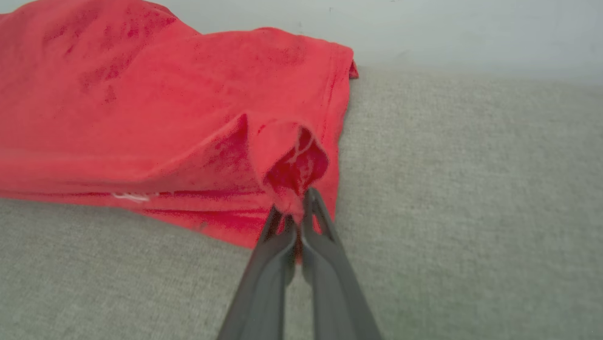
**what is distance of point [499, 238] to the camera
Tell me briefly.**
That's 13.2 centimetres.

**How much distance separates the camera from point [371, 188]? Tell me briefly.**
Looks like 15.2 centimetres.

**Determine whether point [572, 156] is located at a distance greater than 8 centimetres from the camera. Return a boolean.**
true

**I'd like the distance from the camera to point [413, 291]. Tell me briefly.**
Looks like 12.0 centimetres.

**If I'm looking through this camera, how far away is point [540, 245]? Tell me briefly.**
That's 12.9 centimetres.

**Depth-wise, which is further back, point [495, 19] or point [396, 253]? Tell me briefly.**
Point [495, 19] is farther.

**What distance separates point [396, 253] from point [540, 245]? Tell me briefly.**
I get 6.4 centimetres.

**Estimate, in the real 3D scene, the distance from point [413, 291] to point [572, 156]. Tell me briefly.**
I'd say 12.4 centimetres.

